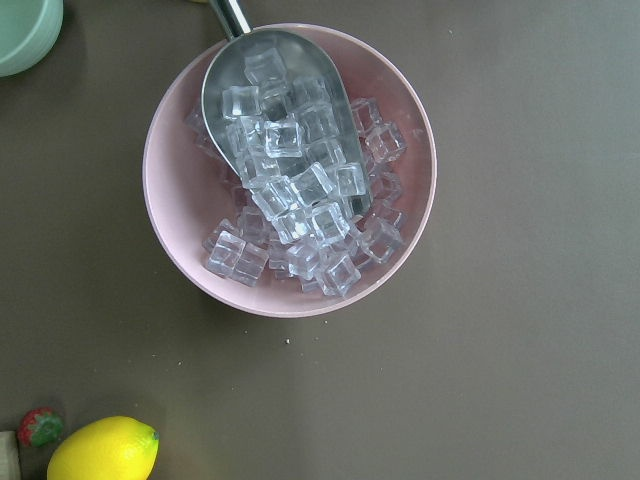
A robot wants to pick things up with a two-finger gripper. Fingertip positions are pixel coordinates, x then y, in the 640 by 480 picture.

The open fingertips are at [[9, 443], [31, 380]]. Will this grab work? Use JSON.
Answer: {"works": false, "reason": "misses"}

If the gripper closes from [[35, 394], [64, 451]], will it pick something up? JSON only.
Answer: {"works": true}

